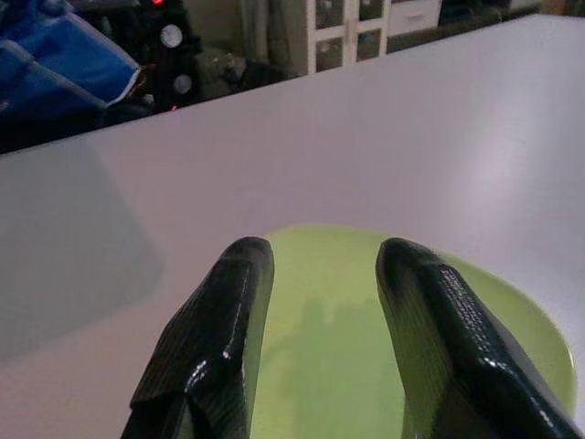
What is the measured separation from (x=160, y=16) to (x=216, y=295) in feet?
3.26

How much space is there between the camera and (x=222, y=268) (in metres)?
0.08

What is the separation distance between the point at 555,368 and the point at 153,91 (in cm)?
94.8

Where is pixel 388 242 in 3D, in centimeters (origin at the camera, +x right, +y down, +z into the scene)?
(2.5, 0.5, 9.8)

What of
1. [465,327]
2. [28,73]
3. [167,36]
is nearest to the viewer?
[465,327]

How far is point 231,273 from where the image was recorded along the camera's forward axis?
0.07 meters

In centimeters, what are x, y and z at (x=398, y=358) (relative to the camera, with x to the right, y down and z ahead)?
(2.3, 3.0, 8.4)

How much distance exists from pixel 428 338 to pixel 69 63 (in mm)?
707

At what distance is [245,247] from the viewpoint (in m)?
0.09

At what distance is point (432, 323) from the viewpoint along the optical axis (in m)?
0.07

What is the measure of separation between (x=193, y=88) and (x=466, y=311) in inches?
39.47

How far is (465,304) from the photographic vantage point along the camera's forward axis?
2.65 inches

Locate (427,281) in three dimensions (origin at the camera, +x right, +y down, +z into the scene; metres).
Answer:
(0.026, 0.012, 0.074)

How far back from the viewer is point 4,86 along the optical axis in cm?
53.2

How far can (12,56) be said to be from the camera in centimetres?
53.3

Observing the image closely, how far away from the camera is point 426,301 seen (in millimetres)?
71

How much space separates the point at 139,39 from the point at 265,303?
3.184 feet

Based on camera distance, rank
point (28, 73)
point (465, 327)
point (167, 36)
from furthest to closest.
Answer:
point (167, 36), point (28, 73), point (465, 327)

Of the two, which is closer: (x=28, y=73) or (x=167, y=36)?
(x=28, y=73)

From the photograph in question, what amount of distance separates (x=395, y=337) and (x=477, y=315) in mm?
24

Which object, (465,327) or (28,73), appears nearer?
(465,327)

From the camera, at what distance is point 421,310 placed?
7.1 centimetres
